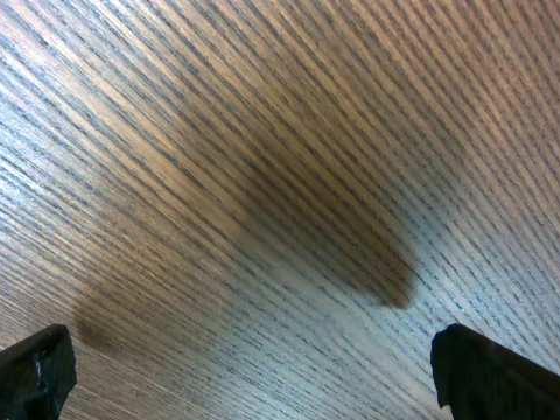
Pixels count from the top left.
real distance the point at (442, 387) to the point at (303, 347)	1.4 inches
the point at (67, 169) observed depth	3.2 inches
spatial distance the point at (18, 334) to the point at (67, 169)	2.0 inches
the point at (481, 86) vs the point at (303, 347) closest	the point at (481, 86)
